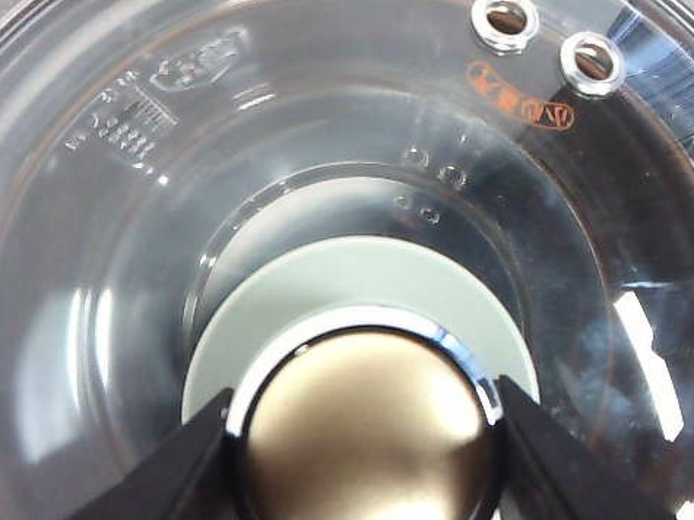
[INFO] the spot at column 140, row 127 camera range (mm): 197
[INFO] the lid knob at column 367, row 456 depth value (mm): 105
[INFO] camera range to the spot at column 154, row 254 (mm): 234
